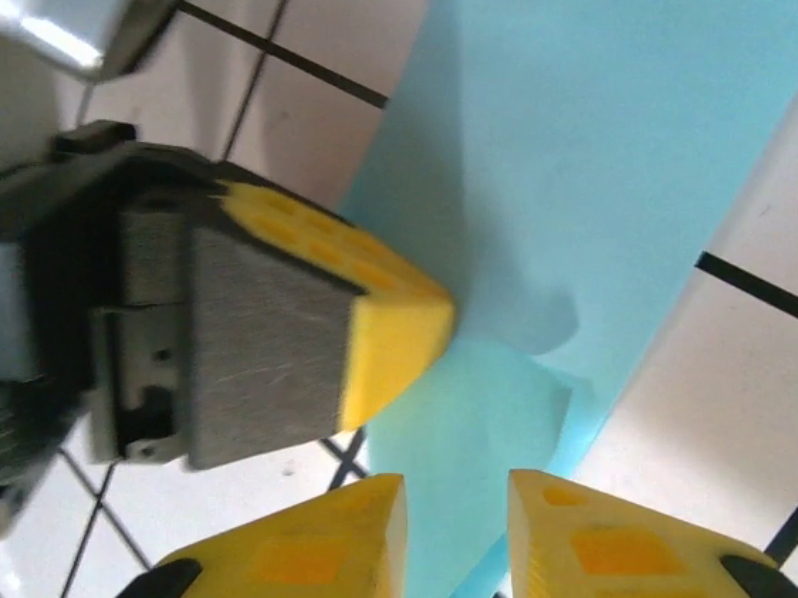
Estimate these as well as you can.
Question: Distance from the jaw tips to the blue sheet at <589, 102> along the approach axis? A rough figure will do.
Answer: 74 millimetres.

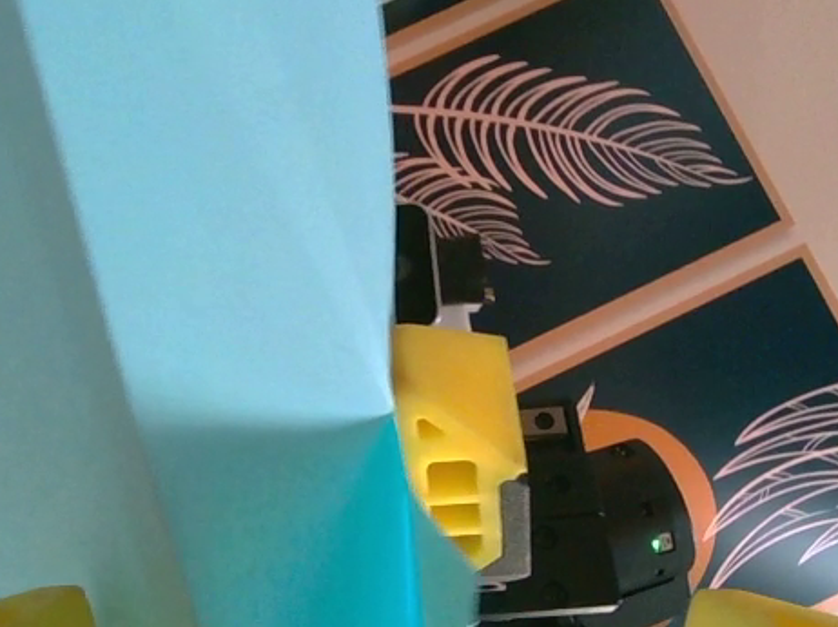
Question: Distance from the jaw tips to the blue sheet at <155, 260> along the approach axis? A rough figure will do.
Answer: 13 millimetres.

